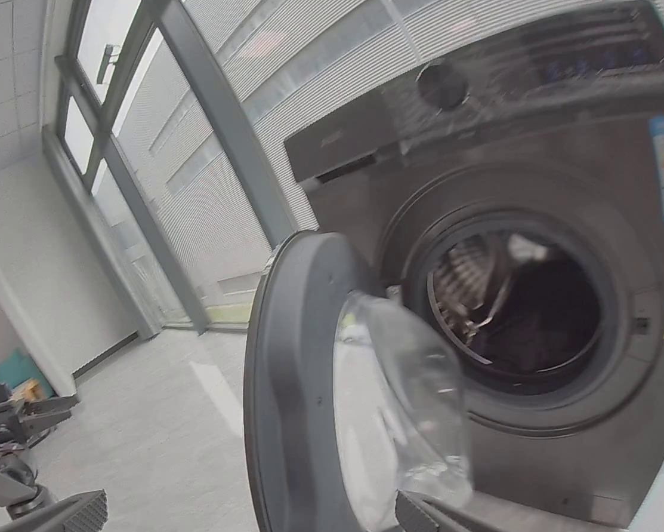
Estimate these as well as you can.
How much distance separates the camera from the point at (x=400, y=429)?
12.3 inches or so.
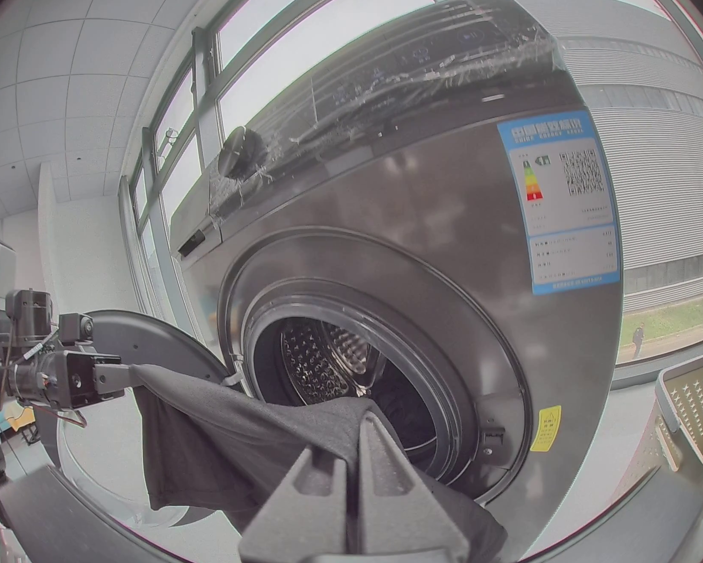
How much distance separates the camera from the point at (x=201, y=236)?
11.5 inches or so.
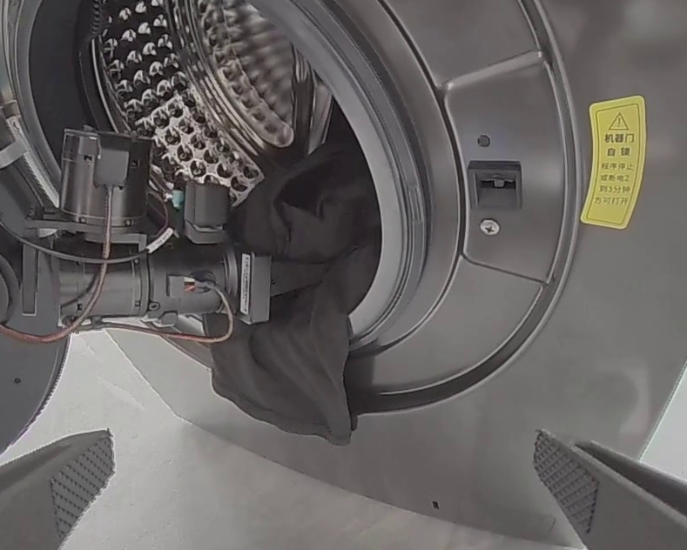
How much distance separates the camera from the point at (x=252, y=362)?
14.2 inches or so.
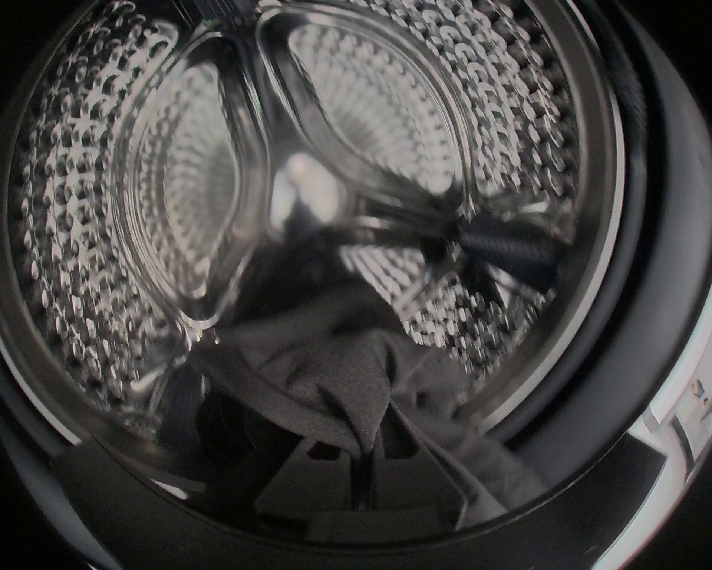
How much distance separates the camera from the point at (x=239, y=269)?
8.0 inches or so.
